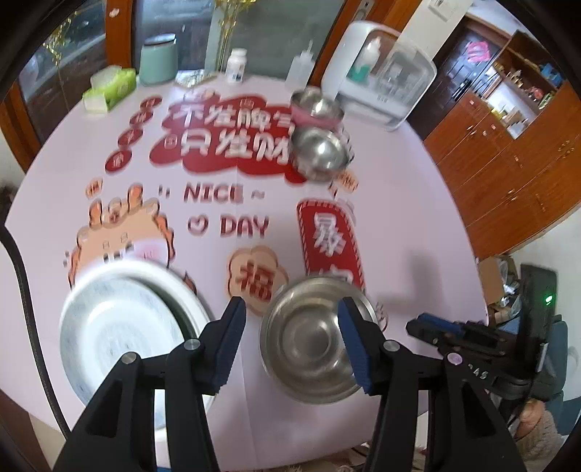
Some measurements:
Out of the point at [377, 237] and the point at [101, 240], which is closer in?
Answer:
point at [101, 240]
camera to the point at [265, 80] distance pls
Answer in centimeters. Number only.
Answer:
52.9
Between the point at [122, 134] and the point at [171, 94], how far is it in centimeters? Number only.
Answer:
17.8
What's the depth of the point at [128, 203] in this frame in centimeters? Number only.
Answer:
27.2
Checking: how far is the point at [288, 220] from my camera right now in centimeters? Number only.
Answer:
34.0
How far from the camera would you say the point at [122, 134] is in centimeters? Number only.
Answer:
31.7
